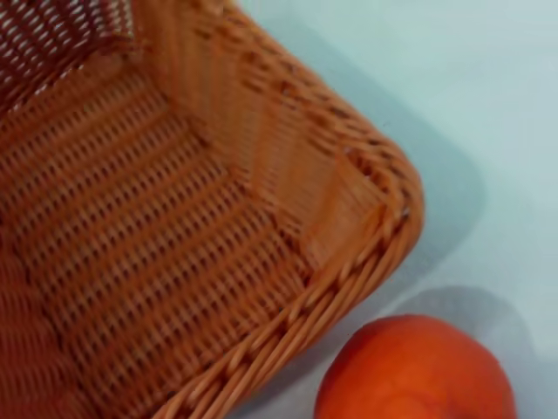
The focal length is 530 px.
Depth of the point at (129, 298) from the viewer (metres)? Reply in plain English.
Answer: Looking through the camera, the point at (129, 298) is about 0.317 metres away.
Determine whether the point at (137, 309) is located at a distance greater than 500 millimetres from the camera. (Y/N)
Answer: N
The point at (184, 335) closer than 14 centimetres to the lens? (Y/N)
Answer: N
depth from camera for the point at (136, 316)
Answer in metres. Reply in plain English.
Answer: The estimated depth of the point at (136, 316) from the camera is 0.312 metres.
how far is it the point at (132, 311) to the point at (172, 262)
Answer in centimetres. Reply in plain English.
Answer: Going straight from the point at (132, 311) to the point at (172, 262) covers 3.6 centimetres.
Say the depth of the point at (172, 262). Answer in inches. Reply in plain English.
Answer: The estimated depth of the point at (172, 262) from the camera is 12.8 inches.
